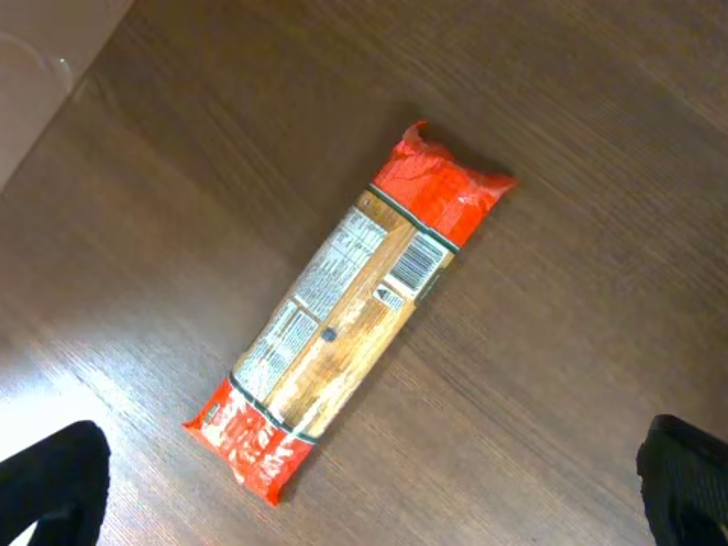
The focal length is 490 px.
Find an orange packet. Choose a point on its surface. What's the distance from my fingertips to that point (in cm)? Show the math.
Where the fingertips would meet: pixel (389, 448), depth ≈ 9.5 cm
Orange packet: pixel (348, 310), depth ≈ 35.8 cm
Forward = object depth − fingertip depth = 35.8 − 9.5 = 26.3 cm
Right of the fingertips ≈ -3.3 cm
Down from the fingertips ≈ -0.8 cm
Distance = √(forward² + right² + down²) = √(26.3² + (-3.3)² + (-0.8)²) = 26.5 cm
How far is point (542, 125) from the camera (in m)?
0.371
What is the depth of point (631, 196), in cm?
36.0
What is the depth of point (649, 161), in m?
0.359
